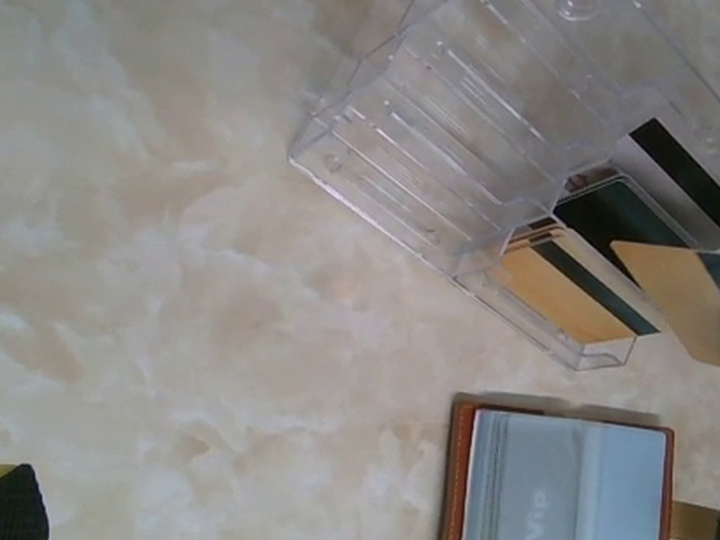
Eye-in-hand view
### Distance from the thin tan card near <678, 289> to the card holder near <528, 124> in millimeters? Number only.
138

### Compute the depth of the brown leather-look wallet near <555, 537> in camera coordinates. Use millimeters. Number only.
342

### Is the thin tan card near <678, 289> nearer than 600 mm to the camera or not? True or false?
True

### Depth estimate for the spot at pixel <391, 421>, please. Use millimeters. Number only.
313

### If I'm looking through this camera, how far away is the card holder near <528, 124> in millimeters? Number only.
368

